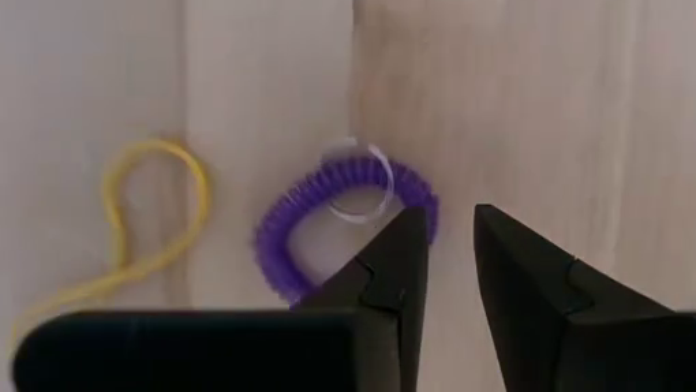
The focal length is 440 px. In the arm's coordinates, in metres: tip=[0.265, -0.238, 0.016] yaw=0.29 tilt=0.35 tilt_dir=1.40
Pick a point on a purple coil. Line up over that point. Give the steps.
Purple coil: pixel (347, 174)
Going straight down, the gripper lands at: (431, 207)
Error right in the image ≈ -0.026 m
Error up in the image ≈ 0.011 m
Image right, in the arm's axes = (cos(yaw), sin(yaw)) = (cos(0.29), sin(0.29)) = (0.958, 0.286)
Image up, in the arm's axes = (-sin(yaw), cos(yaw)) = (-0.286, 0.958)
Move = error right × image right + error up × image up = -0.026 × (0.958, 0.286) + 0.011 × (-0.286, 0.958) = (-0.028, 0.003) m
New position = tip + move = (0.265, -0.238) + (-0.028, 0.003) = (0.237, -0.235) m
Length of the move = √((-0.028)² + 0.003²) = 0.028 m
Lined up before moving (within 0.02 m)? 0.028 ≥ 0.02, so no
